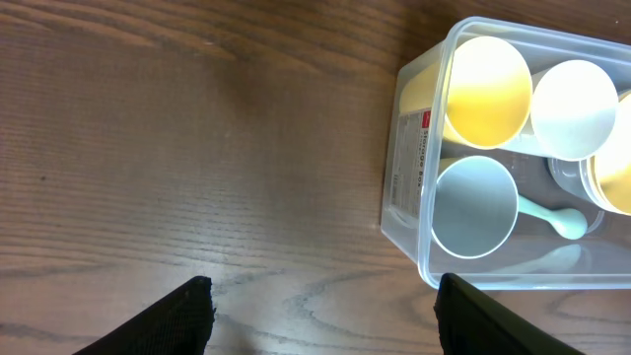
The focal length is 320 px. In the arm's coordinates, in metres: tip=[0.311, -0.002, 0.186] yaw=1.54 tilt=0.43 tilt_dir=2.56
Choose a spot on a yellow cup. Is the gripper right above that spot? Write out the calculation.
Yellow cup: at (489, 97)
Where the gripper would land: (268, 200)
Error right in the picture ≈ 0.167 m
Error up in the picture ≈ 0.088 m
Picture right, in the arm's axes = (cos(yaw), sin(yaw)) = (cos(1.54), sin(1.54)) = (0.031, 1.000)
Picture up, in the arm's axes = (-sin(yaw), cos(yaw)) = (-1.000, 0.031)
Move = error right · picture right + error up · picture up = 0.167 · (0.031, 1.000) + 0.088 · (-1.000, 0.031) = (-0.083, 0.170) m
Goal = tip + move = (0.311, -0.002) + (-0.083, 0.170) = (0.228, 0.168) m
Length of the move = √((-0.083)² + 0.170²) = 0.189 m
Lined up (within 0.02 m)? 0.189 ≥ 0.02, so no
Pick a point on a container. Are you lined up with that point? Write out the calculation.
Container: at (548, 272)
Where the gripper would land: (268, 200)
Error right in the picture ≈ 0.227 m
Error up in the picture ≈ -0.055 m
Picture right, in the arm's axes = (cos(yaw), sin(yaw)) = (cos(1.54), sin(1.54)) = (0.031, 1.000)
Picture up, in the arm's axes = (-sin(yaw), cos(yaw)) = (-1.000, 0.031)
Move = error right · picture right + error up · picture up = 0.227 · (0.031, 1.000) + (-0.055) · (-1.000, 0.031) = (0.062, 0.225) m
Goal = tip + move = (0.311, -0.002) + (0.062, 0.225) = (0.373, 0.223) m
Length of the move = √(0.062² + 0.225²) = 0.233 m
Lined up (within 0.02 m)? 0.233 ≥ 0.02, so no
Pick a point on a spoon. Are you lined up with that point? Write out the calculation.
Spoon: at (566, 218)
Where the gripper would land: (268, 200)
Error right in the picture ≈ 0.326 m
Error up in the picture ≈ -0.026 m
Picture right, in the arm's axes = (cos(yaw), sin(yaw)) = (cos(1.54), sin(1.54)) = (0.031, 1.000)
Picture up, in the arm's axes = (-sin(yaw), cos(yaw)) = (-1.000, 0.031)
Move = error right · picture right + error up · picture up = 0.326 · (0.031, 1.000) + (-0.026) · (-1.000, 0.031) = (0.036, 0.325) m
Goal = tip + move = (0.311, -0.002) + (0.036, 0.325) = (0.347, 0.323) m
Length of the move = √(0.036² + 0.325²) = 0.327 m
Lined up (within 0.02 m)? 0.327 ≥ 0.02, so no
